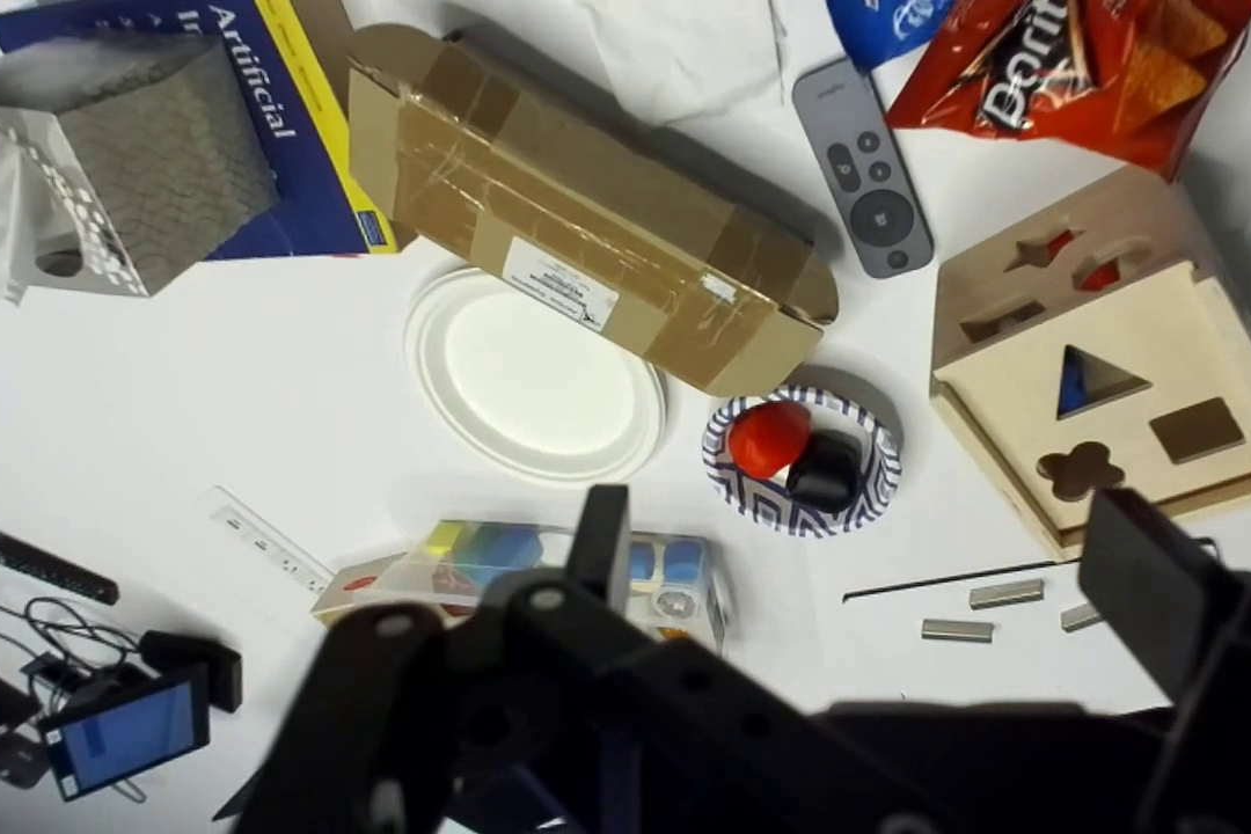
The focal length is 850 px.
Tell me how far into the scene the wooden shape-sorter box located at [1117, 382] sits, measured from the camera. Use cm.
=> 44
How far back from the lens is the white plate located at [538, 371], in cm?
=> 69
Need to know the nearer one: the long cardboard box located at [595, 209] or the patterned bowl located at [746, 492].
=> long cardboard box
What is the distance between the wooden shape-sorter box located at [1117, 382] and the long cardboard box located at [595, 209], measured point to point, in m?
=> 0.30
